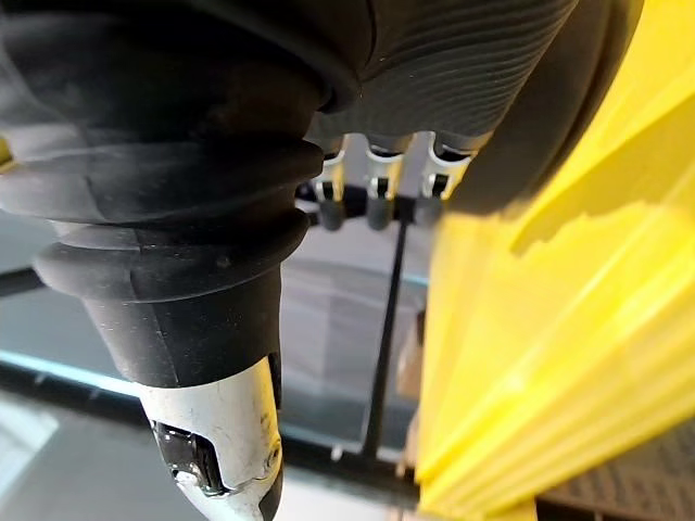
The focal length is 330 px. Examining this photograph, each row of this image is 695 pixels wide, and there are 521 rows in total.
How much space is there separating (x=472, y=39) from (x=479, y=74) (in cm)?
1.2

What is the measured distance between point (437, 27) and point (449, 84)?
0.059 ft

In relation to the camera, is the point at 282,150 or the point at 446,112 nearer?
the point at 282,150

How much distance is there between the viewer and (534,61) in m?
0.075

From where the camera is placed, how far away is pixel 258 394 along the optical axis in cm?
7.1

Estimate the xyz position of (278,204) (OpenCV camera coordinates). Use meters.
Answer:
(-0.011, -0.013, 0.060)

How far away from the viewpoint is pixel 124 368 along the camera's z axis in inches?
2.48

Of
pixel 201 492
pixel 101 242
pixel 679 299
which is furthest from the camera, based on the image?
pixel 679 299

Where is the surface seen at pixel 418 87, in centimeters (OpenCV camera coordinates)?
(1.9, -4.4, 7.7)

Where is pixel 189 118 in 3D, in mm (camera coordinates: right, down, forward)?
(-20, -21, 44)

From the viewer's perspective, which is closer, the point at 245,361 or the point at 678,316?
the point at 245,361

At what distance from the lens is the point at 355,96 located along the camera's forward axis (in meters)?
0.066

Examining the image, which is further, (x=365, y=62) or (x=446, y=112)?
(x=446, y=112)

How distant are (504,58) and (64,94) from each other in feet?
0.261

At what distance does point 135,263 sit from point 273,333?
0.095ft

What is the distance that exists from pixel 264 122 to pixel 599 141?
181 millimetres

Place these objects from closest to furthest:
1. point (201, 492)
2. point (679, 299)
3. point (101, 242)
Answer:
point (101, 242) → point (201, 492) → point (679, 299)

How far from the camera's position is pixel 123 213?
0.158ft

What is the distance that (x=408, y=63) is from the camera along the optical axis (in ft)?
0.225

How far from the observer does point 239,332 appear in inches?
2.40

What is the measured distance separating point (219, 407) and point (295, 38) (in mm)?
67

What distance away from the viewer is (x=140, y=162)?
45 millimetres

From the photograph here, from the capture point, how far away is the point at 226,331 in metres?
0.060
